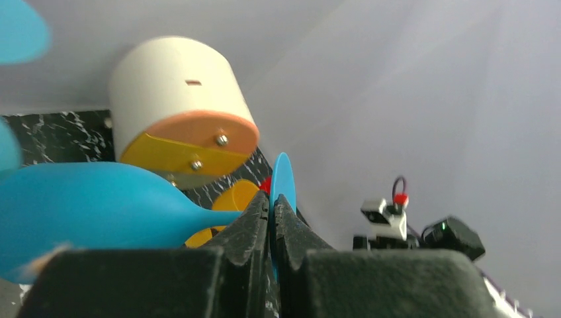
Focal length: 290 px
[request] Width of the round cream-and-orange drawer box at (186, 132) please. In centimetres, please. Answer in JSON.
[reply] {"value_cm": 22.5}
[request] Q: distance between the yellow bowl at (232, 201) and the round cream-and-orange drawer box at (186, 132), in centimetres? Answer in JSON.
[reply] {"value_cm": 14.0}
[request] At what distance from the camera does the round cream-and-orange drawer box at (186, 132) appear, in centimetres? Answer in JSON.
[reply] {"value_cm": 42.9}
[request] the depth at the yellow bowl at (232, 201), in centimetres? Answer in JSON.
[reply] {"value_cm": 48.6}
